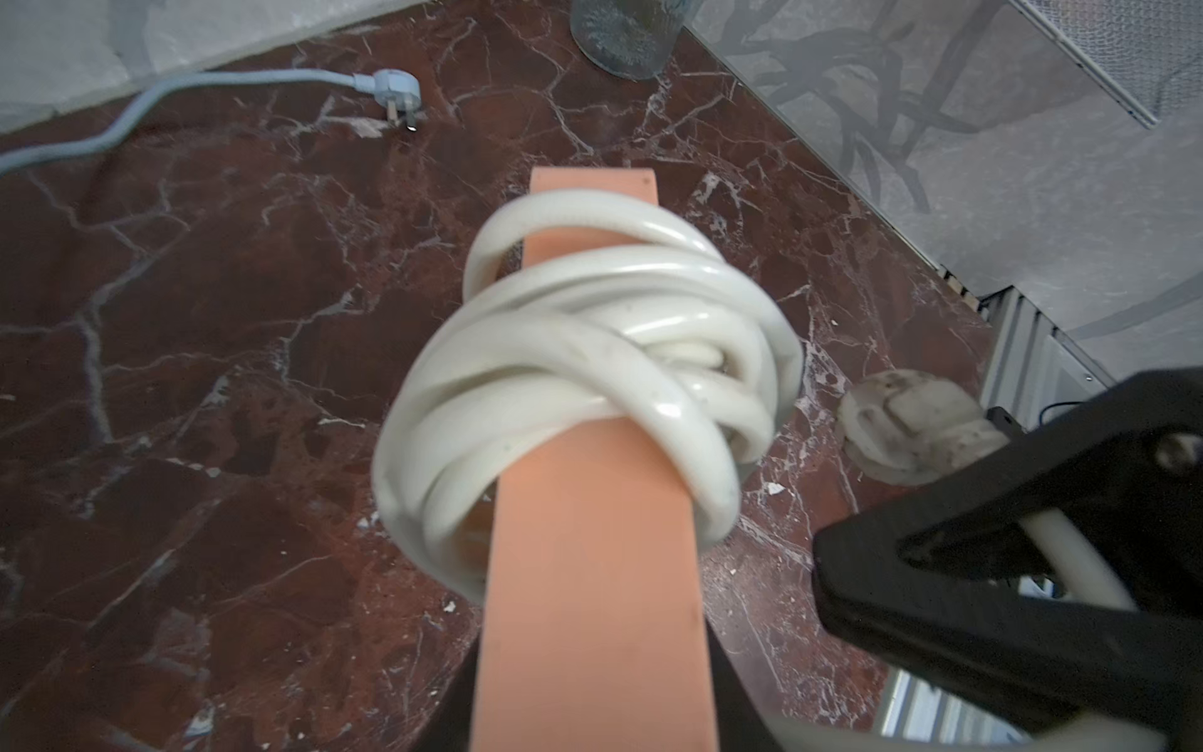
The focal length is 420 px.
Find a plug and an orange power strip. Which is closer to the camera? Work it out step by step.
Plug: at (390, 92), depth ≈ 35.0 cm
Orange power strip: at (590, 553), depth ≈ 6.0 cm
Depths: 6.0 < 35.0
Closer: orange power strip
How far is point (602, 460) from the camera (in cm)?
6.6
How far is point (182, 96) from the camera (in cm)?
32.5
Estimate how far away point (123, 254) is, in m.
0.28
